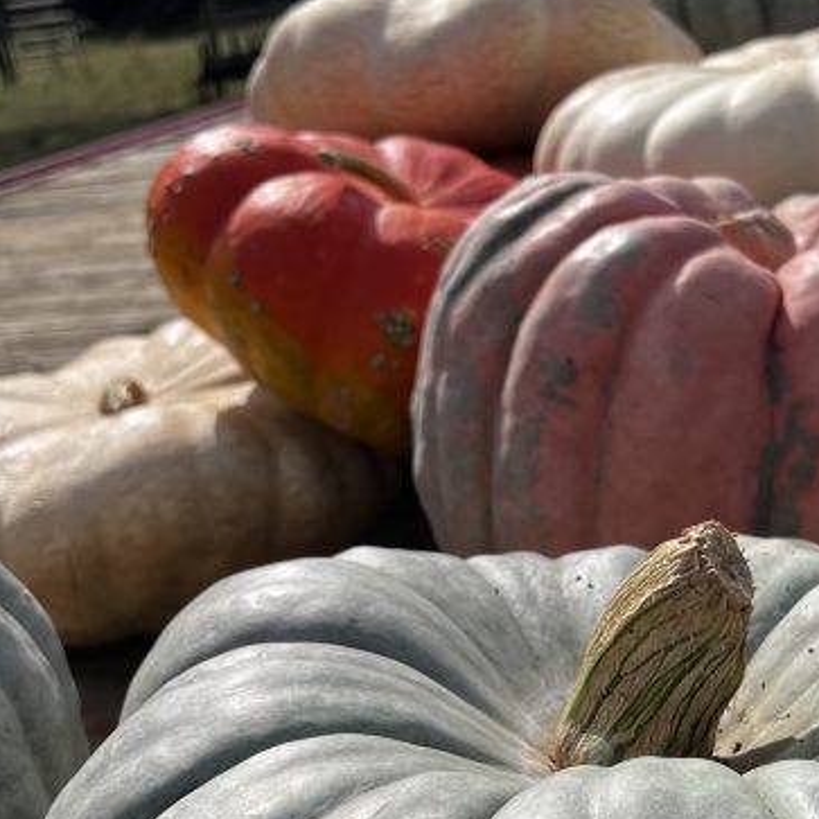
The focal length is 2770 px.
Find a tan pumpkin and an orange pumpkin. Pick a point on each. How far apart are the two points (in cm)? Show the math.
Tan pumpkin: pixel (459, 53), depth ≈ 216.4 cm
Orange pumpkin: pixel (314, 260), depth ≈ 160.1 cm
Gap in the image plane ≈ 22.0 cm
Depth gap = 216.4 - 160.1 = 56.3 cm
Straight-line distance = √(gap in the image plane² + depth gap²) = √(22.0² + 56.3²) = 60.4 cm
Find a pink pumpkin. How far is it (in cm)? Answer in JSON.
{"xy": [738, 380], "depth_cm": 139.3}
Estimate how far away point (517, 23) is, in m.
2.156
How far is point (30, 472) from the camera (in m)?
1.589
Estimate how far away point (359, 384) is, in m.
1.597
